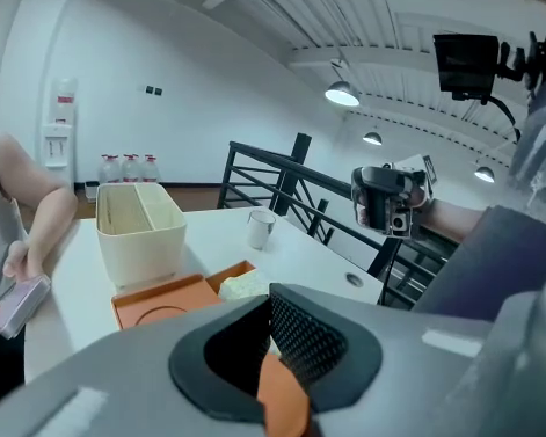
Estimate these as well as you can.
| farther from lens, the spot at <278, 133> or the tray at <166, 304> | spot at <278, 133> |
| the spot at <208, 183> depth estimate (centimeters) | 276 |
| pixel of the container | <136, 233> |
